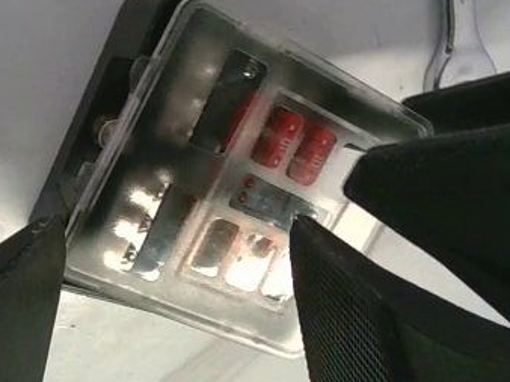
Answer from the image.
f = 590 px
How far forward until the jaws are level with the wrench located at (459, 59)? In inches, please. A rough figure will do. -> 4 in
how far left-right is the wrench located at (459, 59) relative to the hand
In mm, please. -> 117 mm to the right
